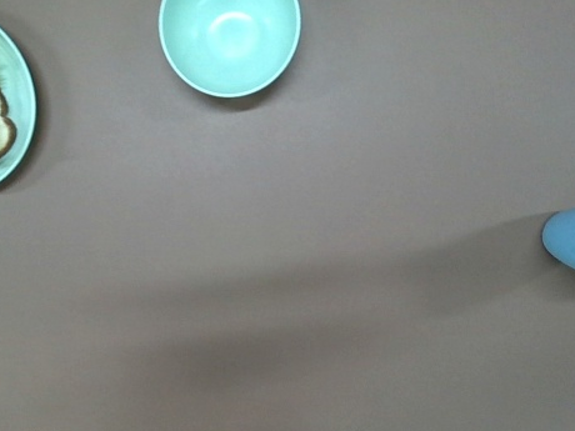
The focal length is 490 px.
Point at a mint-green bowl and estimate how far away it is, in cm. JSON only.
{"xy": [229, 13], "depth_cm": 49.5}
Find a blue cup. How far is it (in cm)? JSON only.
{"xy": [574, 231], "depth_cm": 47.5}
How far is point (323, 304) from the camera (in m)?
0.561
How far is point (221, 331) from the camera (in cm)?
57.1
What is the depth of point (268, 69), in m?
0.489
